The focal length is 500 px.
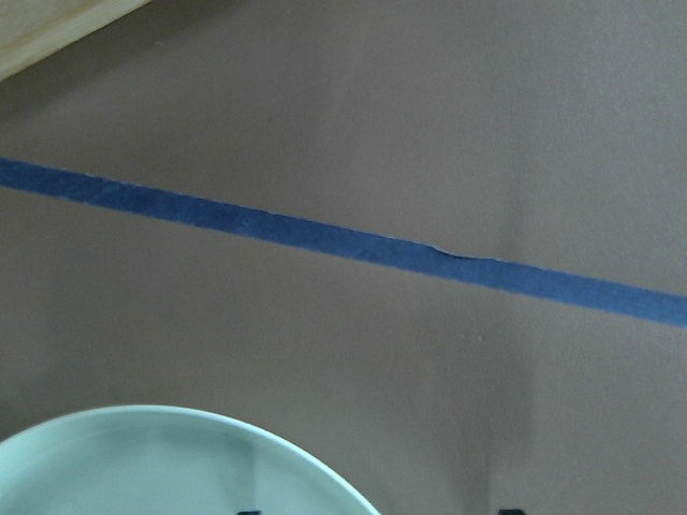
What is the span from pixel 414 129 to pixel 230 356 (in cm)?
10.1

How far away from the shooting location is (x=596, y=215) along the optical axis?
0.546 ft

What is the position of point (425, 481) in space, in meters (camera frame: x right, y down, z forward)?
(0.027, 0.073, 0.166)

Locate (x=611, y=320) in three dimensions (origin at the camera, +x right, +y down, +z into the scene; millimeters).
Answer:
(88, 20, 165)

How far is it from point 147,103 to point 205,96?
21mm

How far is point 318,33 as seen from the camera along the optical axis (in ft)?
0.572

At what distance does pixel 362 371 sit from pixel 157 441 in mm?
71

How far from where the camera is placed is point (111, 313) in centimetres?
17.5

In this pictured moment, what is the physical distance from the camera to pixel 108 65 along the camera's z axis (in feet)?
0.584

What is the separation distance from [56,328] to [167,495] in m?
0.070

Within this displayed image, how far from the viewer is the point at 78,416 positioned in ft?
0.510

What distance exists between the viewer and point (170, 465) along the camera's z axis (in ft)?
0.542

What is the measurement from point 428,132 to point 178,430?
0.129m

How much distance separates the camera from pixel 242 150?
6.86 inches

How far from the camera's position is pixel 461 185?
16.9cm

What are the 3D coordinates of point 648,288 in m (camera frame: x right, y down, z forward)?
(0.101, 0.009, 0.165)

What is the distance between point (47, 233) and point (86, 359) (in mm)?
47

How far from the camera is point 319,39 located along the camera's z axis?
0.174 m
